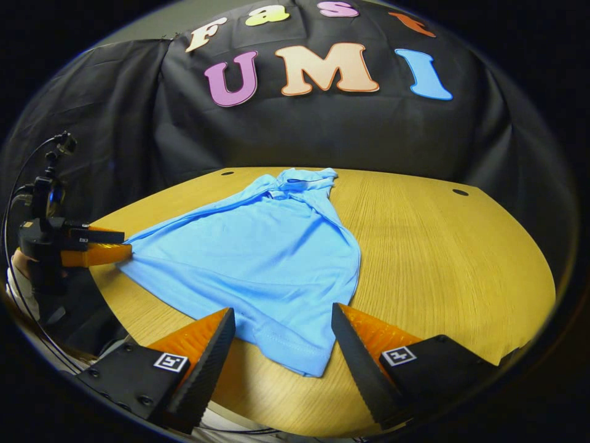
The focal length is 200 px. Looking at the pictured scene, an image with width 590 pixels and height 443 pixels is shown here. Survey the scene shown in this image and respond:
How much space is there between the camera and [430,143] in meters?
0.528

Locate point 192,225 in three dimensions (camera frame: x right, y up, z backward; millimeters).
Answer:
(-183, -7, -315)

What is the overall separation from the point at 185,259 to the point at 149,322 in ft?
0.378

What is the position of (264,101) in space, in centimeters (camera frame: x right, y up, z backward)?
(-10.8, 53.4, -62.5)

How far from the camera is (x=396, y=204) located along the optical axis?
367 millimetres

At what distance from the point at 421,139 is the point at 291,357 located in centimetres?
76.5

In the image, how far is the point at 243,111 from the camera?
2.192ft

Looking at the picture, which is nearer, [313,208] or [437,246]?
[437,246]

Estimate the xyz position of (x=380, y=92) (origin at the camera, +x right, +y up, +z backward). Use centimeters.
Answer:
(31.1, 51.2, -49.5)

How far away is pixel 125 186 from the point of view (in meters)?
0.638

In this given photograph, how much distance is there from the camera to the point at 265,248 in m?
0.251

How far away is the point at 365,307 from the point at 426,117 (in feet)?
2.391

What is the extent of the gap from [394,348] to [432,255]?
194 millimetres

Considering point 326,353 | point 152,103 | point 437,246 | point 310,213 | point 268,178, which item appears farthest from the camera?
point 152,103

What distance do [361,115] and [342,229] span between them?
55.7 cm

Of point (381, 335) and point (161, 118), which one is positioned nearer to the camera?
point (381, 335)

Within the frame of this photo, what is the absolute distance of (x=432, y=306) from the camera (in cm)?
13.9

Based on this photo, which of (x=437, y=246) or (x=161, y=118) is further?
(x=161, y=118)

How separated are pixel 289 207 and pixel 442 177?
645 mm

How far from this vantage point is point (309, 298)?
16.9 cm

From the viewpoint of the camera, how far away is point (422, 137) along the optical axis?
528mm

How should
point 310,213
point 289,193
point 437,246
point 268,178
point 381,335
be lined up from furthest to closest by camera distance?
point 268,178 → point 289,193 → point 310,213 → point 437,246 → point 381,335

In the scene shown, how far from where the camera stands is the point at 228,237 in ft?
0.911
